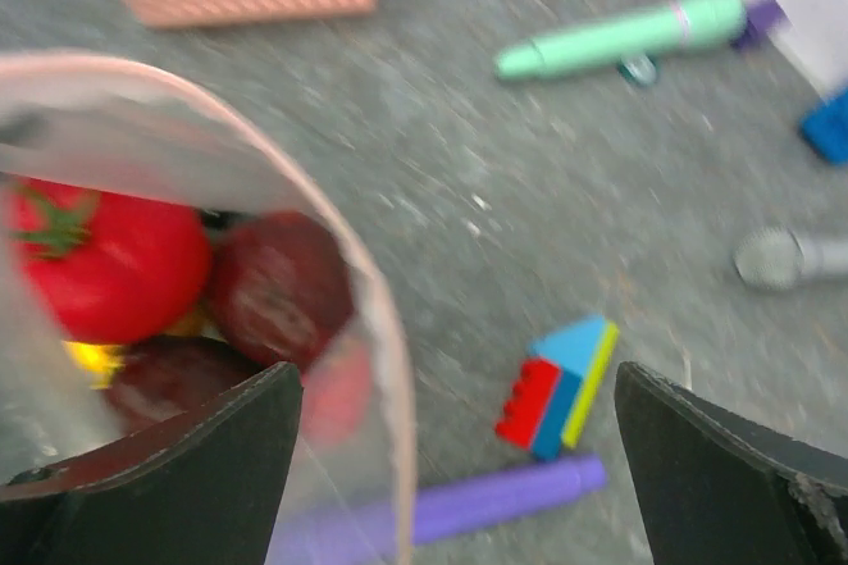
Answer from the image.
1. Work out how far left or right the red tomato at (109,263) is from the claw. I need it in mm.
Left 134 mm
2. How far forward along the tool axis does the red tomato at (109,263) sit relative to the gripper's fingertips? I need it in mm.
~66 mm
